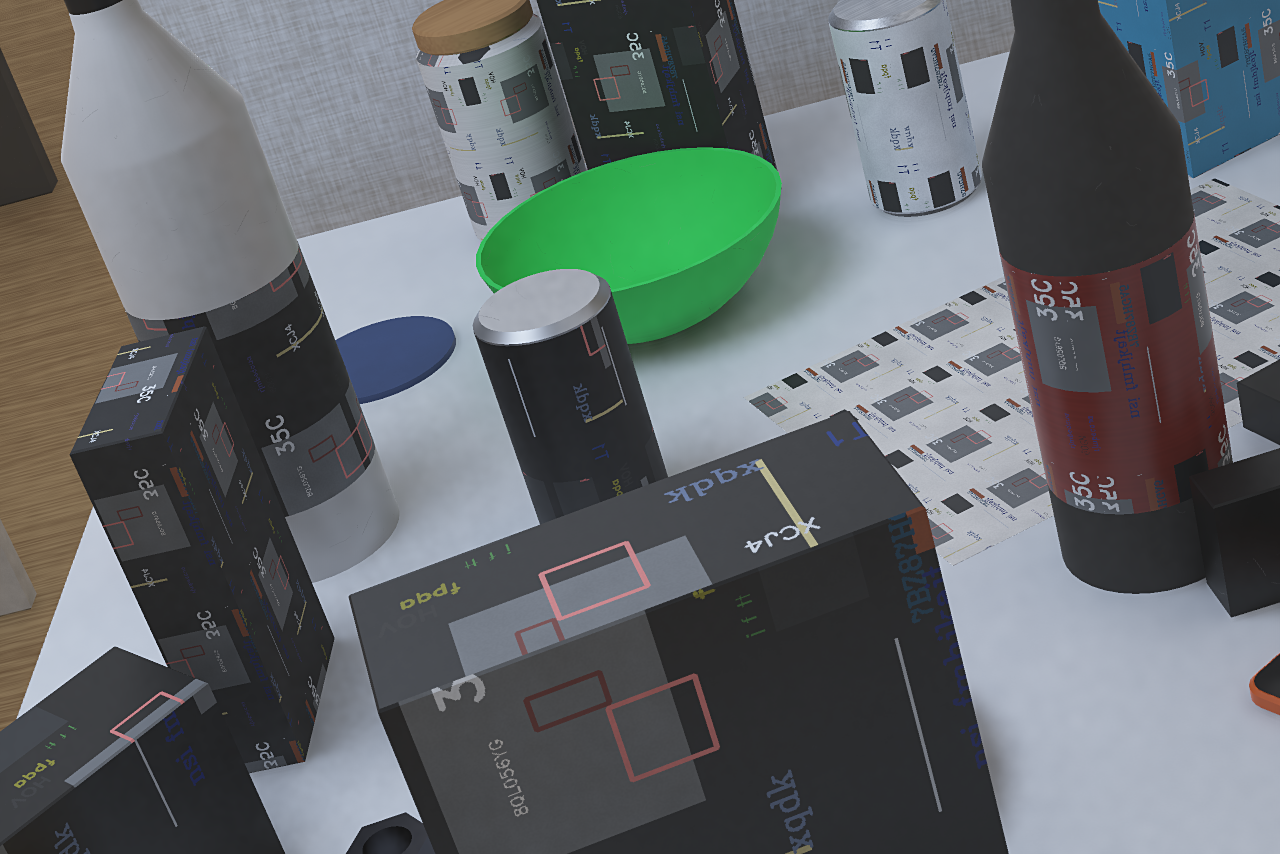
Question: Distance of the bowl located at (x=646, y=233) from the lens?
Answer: 1.292 m

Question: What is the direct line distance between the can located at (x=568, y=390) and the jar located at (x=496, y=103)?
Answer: 0.373 m

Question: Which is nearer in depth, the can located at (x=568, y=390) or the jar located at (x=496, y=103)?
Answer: the can

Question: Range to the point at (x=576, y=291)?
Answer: 1.001 m

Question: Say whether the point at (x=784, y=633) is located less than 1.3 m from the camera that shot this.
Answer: yes

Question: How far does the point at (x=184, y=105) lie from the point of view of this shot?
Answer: 0.980 m

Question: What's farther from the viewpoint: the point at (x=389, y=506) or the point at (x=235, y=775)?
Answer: the point at (x=389, y=506)

